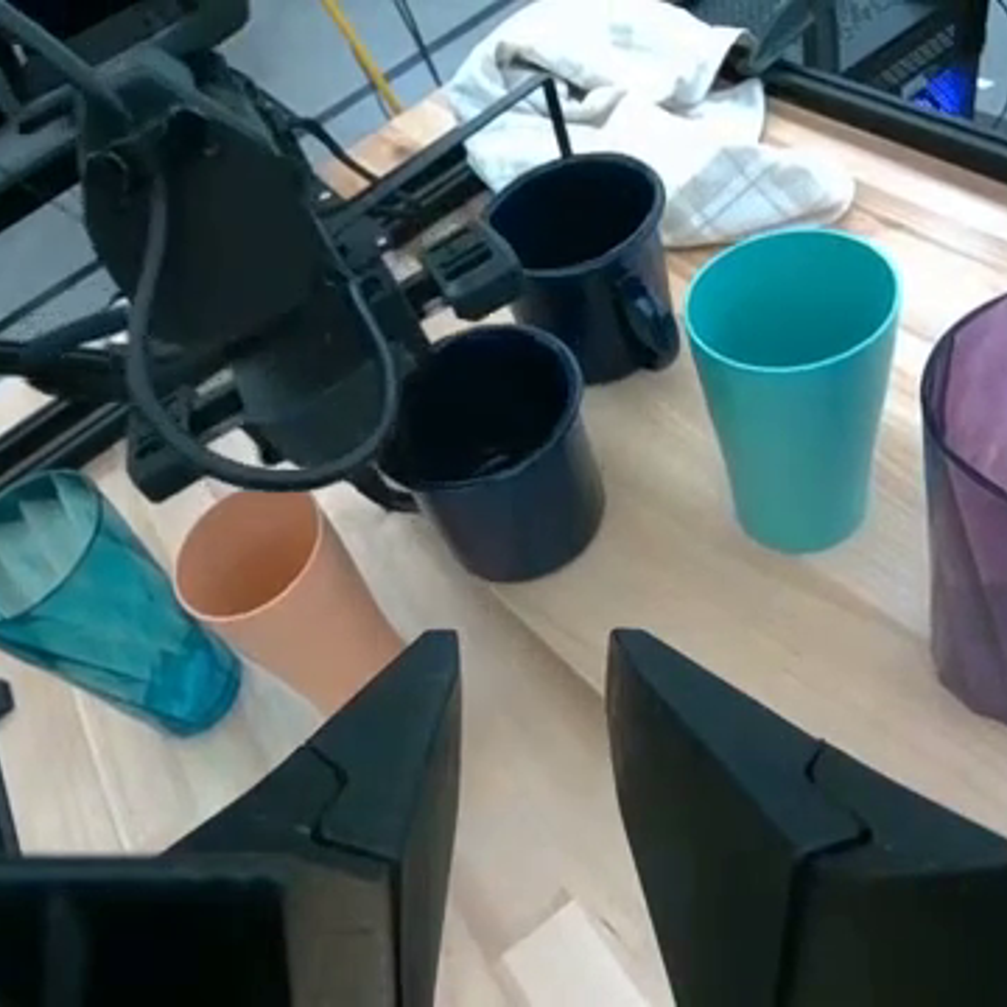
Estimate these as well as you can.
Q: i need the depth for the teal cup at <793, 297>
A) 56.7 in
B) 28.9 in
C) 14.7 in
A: C)
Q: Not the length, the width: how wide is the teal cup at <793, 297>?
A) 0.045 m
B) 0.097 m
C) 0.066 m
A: C)
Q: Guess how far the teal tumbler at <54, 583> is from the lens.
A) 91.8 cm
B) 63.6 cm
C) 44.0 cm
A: C)
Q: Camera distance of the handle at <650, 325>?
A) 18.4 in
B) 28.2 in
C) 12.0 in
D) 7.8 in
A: A)
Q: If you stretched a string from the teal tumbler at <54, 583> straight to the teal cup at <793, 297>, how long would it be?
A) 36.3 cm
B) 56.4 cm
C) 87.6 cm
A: A)
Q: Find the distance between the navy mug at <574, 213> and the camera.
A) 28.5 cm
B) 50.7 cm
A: B)
